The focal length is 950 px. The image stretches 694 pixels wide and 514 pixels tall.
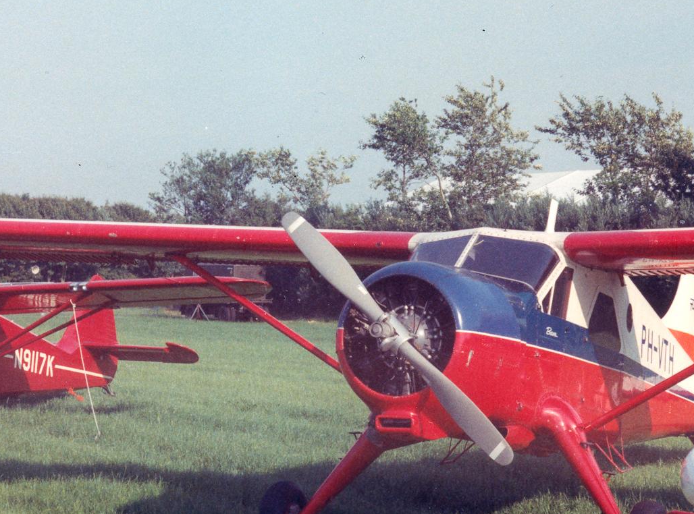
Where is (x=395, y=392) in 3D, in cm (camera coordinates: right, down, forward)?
(32, 88, 618)

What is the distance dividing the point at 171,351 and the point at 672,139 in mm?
22056

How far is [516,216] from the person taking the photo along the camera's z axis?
3148 centimetres

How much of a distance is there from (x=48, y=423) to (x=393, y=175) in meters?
25.3

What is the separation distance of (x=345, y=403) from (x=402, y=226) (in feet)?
64.7

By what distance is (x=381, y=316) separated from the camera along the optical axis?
5815mm

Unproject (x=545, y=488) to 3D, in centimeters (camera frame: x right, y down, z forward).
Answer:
(188, 220, 889)

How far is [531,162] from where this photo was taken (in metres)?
36.9

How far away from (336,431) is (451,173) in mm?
24940

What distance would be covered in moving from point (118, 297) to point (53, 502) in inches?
174

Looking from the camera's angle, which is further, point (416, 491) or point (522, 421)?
point (416, 491)

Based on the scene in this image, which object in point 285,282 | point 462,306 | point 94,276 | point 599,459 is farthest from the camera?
point 285,282

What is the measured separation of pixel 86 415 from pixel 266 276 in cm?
2536

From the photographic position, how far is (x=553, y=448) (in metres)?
7.32

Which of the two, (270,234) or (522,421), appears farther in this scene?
(270,234)

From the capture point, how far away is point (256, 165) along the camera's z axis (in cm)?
5338

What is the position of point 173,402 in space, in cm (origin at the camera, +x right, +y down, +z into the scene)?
(-269, 227, 1490)

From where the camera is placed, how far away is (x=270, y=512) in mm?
7037

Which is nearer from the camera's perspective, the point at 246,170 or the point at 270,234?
the point at 270,234

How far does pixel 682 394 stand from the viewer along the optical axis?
925cm

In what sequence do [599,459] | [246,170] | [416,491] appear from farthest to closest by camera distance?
1. [246,170]
2. [599,459]
3. [416,491]

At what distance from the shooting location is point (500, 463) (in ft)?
19.6

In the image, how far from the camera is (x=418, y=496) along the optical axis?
337 inches
